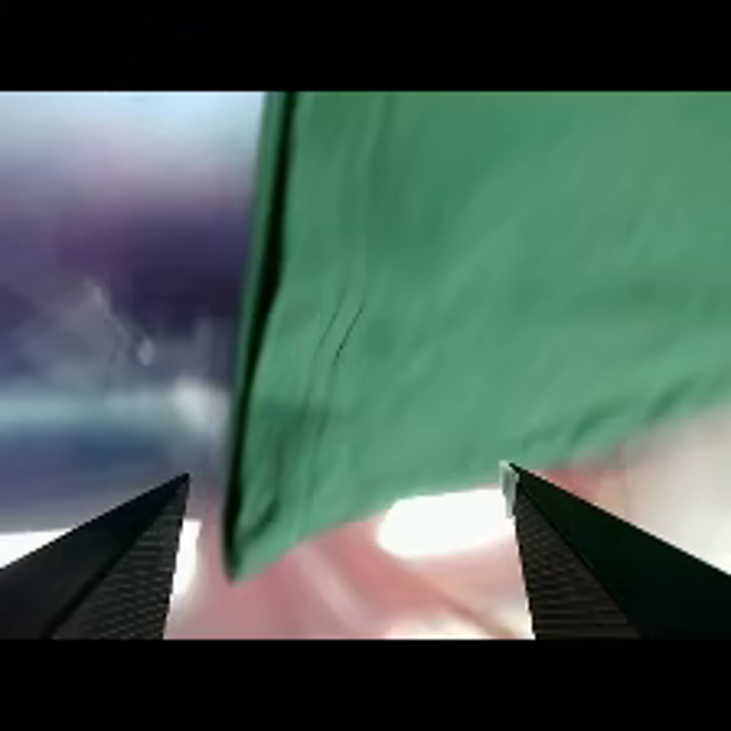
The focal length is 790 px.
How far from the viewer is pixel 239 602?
0.813ft

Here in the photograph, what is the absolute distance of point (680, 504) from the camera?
34.0 cm
